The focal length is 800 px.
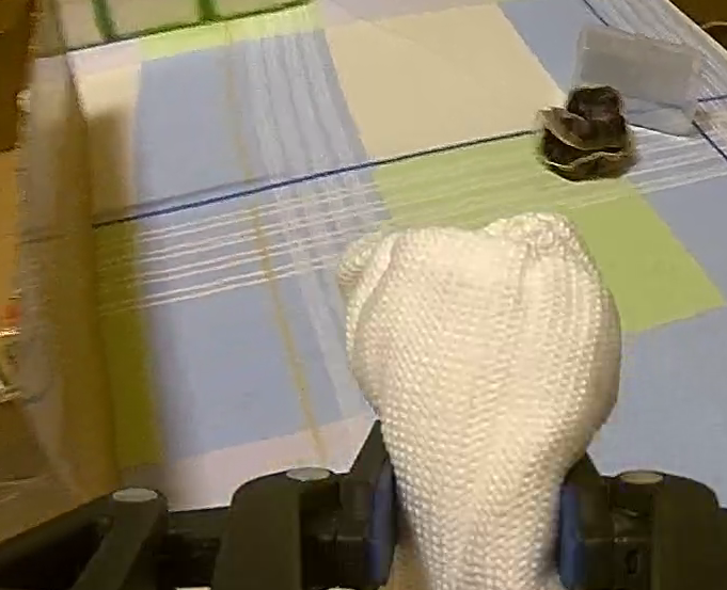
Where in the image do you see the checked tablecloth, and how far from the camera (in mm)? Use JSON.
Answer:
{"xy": [287, 170], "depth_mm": 492}

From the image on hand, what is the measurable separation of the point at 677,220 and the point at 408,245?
0.354 meters

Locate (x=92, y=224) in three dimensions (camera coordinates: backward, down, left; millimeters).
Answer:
(-462, -40, 165)

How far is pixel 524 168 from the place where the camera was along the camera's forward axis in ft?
1.583

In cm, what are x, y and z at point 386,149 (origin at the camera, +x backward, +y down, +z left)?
(-50.1, -9.2, -1.4)

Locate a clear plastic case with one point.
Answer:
(639,74)

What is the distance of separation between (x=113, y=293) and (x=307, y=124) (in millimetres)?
179

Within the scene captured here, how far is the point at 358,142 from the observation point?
1.664 feet

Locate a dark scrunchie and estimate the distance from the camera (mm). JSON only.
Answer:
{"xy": [586, 132], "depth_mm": 456}

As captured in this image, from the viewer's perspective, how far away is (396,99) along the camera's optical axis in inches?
21.18

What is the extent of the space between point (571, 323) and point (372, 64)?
48.1 centimetres

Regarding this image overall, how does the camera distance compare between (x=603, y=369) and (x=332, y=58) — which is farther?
(x=332, y=58)

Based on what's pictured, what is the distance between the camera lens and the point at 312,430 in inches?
14.22

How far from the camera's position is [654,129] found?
1.654 ft

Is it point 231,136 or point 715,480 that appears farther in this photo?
point 231,136

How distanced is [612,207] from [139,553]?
1.357 ft

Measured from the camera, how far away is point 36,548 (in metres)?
0.085

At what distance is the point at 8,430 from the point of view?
22.3 cm

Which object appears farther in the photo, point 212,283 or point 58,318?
point 212,283

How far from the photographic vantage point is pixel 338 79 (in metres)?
0.556
